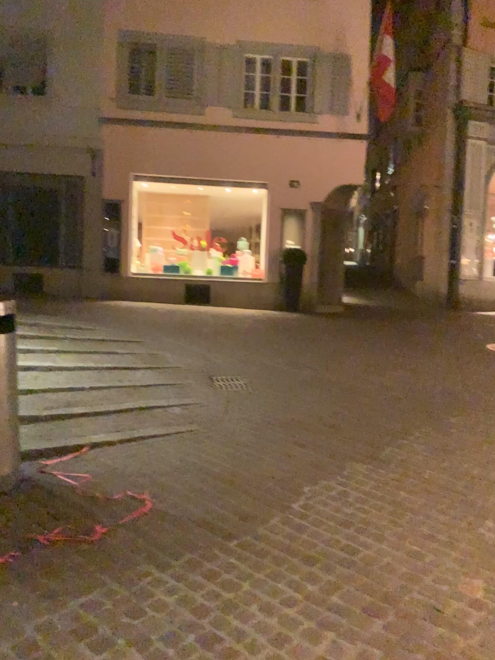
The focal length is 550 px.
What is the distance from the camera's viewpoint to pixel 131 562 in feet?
8.93

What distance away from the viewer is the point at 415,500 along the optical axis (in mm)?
3371

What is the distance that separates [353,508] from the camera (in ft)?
10.7

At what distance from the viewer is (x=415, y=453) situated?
4086mm

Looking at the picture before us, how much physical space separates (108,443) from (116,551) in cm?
146

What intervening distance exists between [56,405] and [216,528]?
231 centimetres

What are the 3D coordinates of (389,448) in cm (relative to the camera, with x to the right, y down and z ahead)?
(109, 96, 418)

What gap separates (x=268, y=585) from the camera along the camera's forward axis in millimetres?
2533

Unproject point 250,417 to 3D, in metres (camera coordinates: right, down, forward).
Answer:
(0.03, 0.84, 4.84)

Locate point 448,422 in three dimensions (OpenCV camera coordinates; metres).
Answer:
(1.73, 0.86, 4.70)

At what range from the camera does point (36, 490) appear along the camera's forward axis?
3453 millimetres

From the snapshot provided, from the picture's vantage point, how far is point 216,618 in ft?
7.57

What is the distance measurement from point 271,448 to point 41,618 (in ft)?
7.08

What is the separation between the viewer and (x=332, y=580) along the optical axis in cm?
257

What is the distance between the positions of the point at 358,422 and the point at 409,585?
7.40 ft

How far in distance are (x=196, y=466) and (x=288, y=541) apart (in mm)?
1117

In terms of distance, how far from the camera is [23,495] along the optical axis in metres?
3.39
